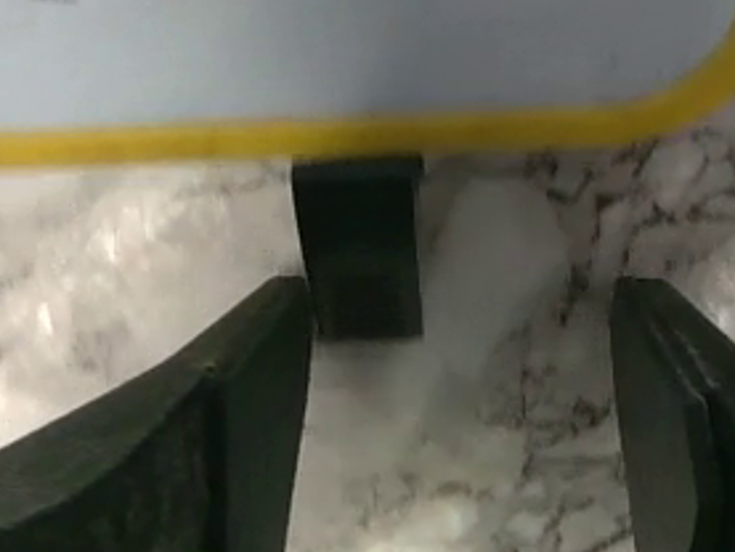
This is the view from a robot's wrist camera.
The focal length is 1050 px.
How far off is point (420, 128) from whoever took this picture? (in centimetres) 11.9 centimetres
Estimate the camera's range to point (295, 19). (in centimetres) 11.0 centimetres
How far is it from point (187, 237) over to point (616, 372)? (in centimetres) 6.6 centimetres
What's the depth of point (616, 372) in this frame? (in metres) 0.153 metres
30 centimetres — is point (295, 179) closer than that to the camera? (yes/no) yes
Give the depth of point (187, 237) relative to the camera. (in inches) 6.2 inches
